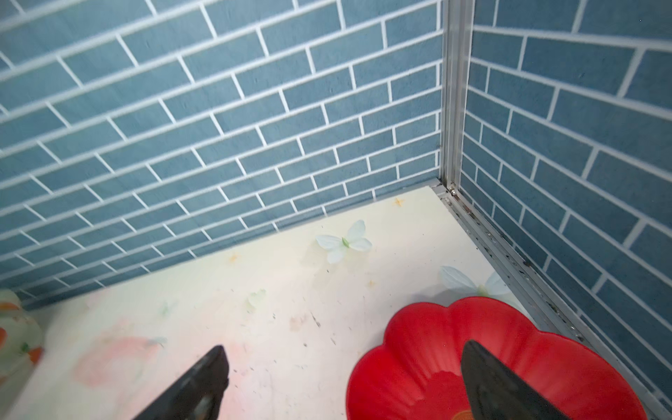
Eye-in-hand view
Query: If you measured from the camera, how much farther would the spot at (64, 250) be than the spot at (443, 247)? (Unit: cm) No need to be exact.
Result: 11
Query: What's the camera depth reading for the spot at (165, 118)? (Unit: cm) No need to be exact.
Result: 40
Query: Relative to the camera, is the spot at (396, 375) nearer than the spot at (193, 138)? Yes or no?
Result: Yes
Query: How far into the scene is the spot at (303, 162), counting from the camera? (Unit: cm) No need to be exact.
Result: 49
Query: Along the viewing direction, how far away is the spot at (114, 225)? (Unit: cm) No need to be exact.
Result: 50
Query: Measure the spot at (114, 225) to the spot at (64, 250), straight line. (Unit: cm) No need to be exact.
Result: 14
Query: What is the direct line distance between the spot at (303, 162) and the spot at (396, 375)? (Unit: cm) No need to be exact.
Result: 38
